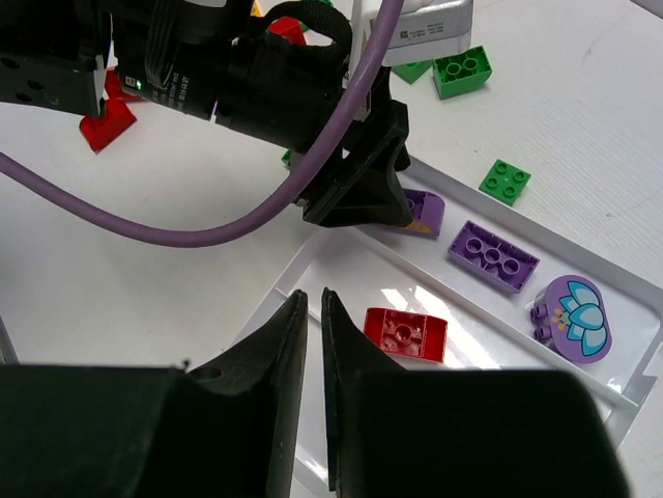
Input: Stitching this image onto the left end of a panorama, would the green lego at (x=461, y=73) sit nearer the stitch line than the far edge?
Output: Yes.
Input: Drawing a vertical line through the green brick at (x=410, y=73), how many of the small red lego at (x=99, y=132) and the green brick at (x=410, y=73) lie strictly to its left in the picture: one or none?
Output: One.
Input: Were the photo reflected across its vertical midline, where would the small red lego at (x=99, y=132) end up, right or left?
Output: Right.
